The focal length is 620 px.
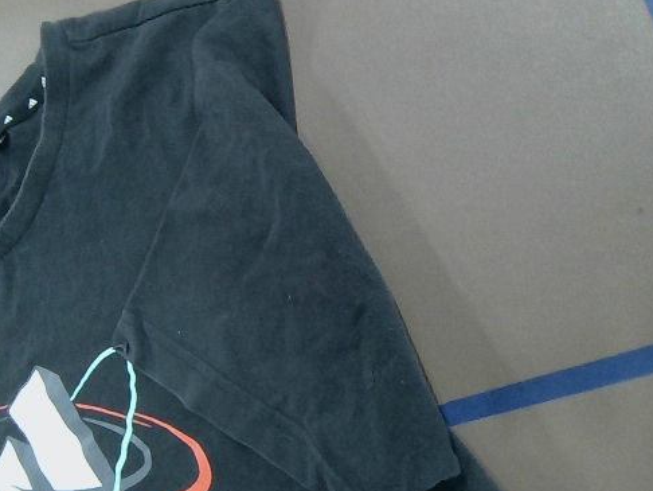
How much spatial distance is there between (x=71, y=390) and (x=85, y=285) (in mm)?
62

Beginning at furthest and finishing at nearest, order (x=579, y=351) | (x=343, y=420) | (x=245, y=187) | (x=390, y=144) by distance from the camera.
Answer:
(x=245, y=187), (x=390, y=144), (x=343, y=420), (x=579, y=351)

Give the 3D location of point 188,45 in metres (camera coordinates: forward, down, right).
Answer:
(0.343, -0.109, -0.075)

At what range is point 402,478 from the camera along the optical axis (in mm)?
239

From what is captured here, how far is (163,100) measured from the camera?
347mm

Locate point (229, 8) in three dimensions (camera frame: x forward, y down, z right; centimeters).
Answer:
(32.4, -12.1, -5.0)

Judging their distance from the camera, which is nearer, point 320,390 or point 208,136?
point 320,390

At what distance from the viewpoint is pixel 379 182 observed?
28.3 centimetres

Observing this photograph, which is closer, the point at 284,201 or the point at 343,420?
the point at 343,420

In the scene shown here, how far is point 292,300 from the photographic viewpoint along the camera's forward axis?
287mm

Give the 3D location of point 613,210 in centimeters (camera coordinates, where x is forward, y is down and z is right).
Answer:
(23.7, -1.3, 10.8)

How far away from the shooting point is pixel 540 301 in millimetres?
245

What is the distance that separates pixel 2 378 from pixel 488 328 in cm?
31.0

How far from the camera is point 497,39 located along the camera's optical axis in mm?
265

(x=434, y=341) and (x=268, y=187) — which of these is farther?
(x=268, y=187)

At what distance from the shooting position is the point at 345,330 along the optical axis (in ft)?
0.873

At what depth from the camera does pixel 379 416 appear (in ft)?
0.819

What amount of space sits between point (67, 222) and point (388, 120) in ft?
0.683

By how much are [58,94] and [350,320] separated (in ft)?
0.788

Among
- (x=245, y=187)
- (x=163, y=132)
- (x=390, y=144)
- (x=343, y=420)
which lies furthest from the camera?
(x=163, y=132)

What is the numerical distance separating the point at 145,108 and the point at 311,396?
7.46 inches

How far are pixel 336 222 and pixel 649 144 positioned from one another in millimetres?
125

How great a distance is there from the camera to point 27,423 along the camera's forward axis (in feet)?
1.233
